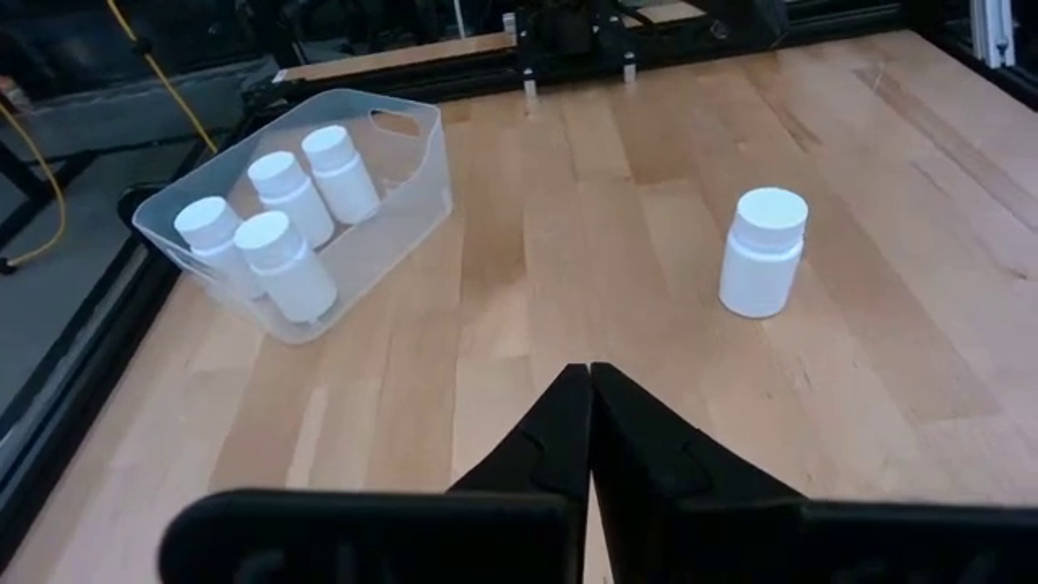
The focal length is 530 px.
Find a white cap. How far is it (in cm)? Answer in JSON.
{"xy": [769, 221], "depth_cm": 27.4}
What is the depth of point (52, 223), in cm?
207.9
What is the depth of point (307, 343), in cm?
35.5
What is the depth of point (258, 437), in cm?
30.9
